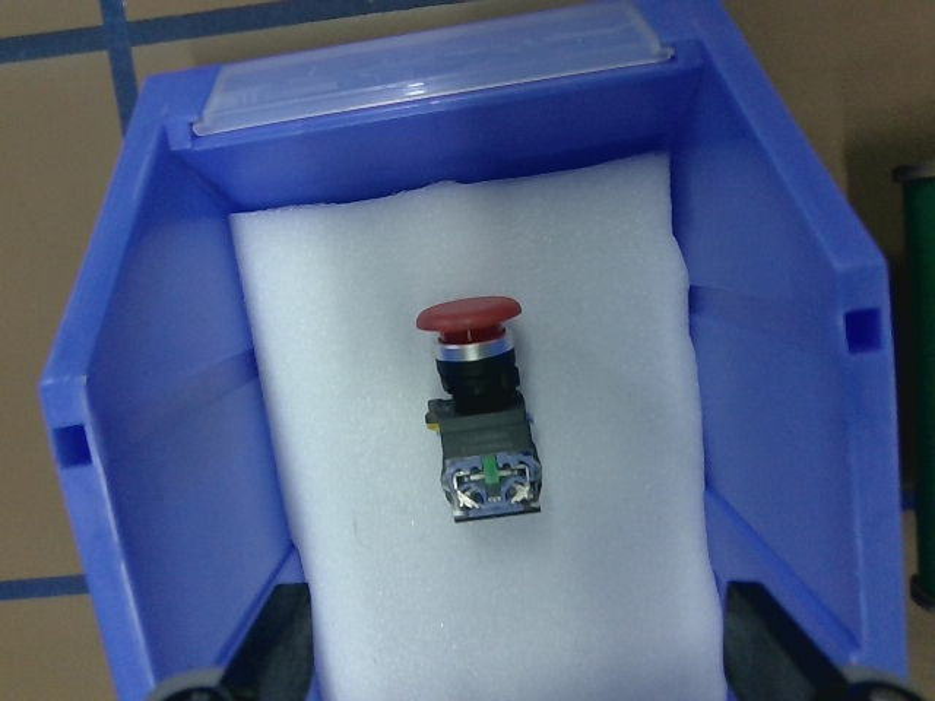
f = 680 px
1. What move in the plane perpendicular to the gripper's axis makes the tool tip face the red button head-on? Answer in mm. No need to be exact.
13 to the left and 60 up
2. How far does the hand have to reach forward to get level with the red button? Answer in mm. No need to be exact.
80
